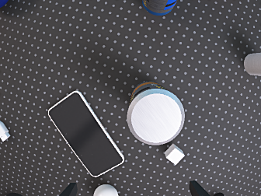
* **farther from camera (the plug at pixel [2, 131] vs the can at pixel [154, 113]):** the plug
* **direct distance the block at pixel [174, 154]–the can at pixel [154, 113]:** 150 millimeters
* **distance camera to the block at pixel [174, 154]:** 297 millimeters
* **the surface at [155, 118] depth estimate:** 175 millimeters
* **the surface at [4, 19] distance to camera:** 296 millimeters
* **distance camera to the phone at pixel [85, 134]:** 311 millimeters
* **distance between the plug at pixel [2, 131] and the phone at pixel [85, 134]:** 163 millimeters
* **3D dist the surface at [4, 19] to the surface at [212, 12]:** 359 millimeters
